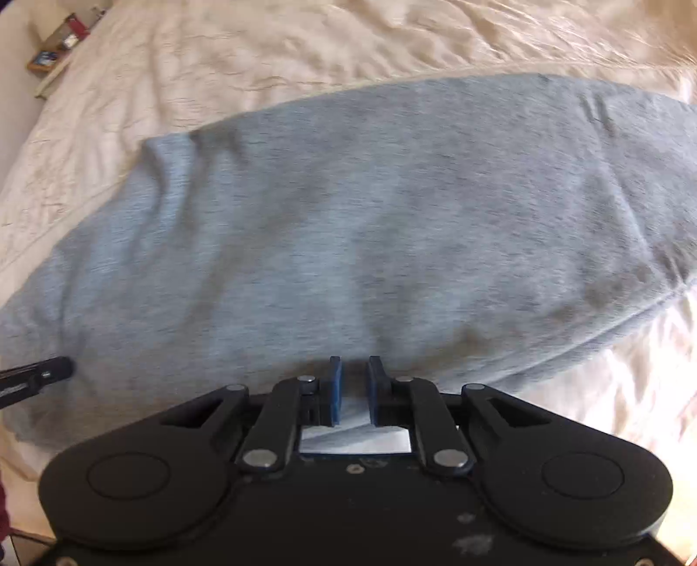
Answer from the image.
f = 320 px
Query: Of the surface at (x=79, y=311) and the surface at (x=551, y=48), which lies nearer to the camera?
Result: surface at (x=79, y=311)
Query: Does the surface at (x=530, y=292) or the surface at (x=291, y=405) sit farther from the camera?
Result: surface at (x=530, y=292)
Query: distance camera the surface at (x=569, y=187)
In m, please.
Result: 0.169
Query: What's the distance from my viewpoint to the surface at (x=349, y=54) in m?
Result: 0.240
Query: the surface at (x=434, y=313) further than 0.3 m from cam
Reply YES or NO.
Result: NO
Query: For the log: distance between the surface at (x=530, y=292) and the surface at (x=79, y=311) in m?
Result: 0.303
